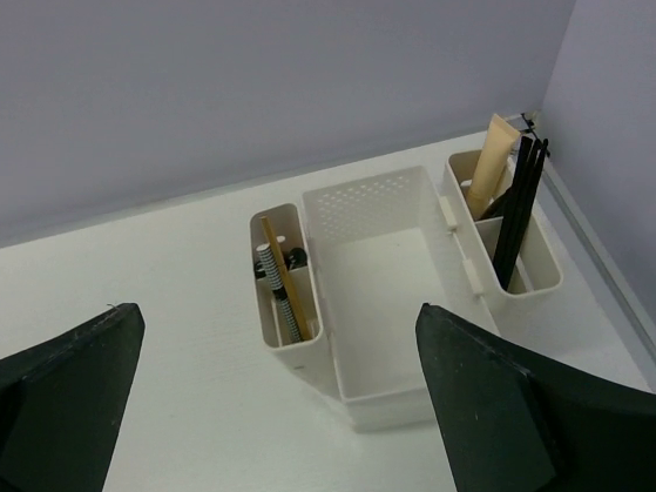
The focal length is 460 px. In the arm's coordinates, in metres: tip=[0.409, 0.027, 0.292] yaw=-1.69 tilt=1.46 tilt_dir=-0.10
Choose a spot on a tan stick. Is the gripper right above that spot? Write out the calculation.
Tan stick: at (269, 230)
Spot straight below the gripper: (349, 468)
Gap right in the image ≈ -0.035 m
Gap up in the image ≈ 0.140 m
Image right, in the arm's axes = (cos(yaw), sin(yaw)) = (cos(-1.69), sin(-1.69)) = (-0.119, -0.993)
Image up, in the arm's axes = (-sin(yaw), cos(yaw)) = (0.993, -0.119)
Move = gap right * image right + gap up * image up = -0.035 * (-0.119, -0.993) + 0.140 * (0.993, -0.119) = (0.143, 0.018) m
New position = tip + move = (0.409, 0.027) + (0.143, 0.018) = (0.552, 0.045) m
Distance to move = sqrt(0.143^2 + 0.018^2) = 0.144 m
Lined up (within 0.02 m)? 0.144 >= 0.02, so no
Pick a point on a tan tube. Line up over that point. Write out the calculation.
Tan tube: at (500, 134)
Spot straight below the gripper: (349, 468)
Gap right in the image ≈ 0.140 m
Gap up in the image ≈ 0.194 m
Image right, in the arm's axes = (cos(yaw), sin(yaw)) = (cos(-1.69), sin(-1.69)) = (-0.119, -0.993)
Image up, in the arm's axes = (-sin(yaw), cos(yaw)) = (0.993, -0.119)
Move = gap right * image right + gap up * image up = 0.140 * (-0.119, -0.993) + 0.194 * (0.993, -0.119) = (0.176, -0.162) m
New position = tip + move = (0.409, 0.027) + (0.176, -0.162) = (0.585, -0.135) m
Distance to move = sqrt(0.176^2 + (-0.162)^2) = 0.239 m
Lined up to begin with (within 0.02 m)? 0.239 >= 0.02, so no
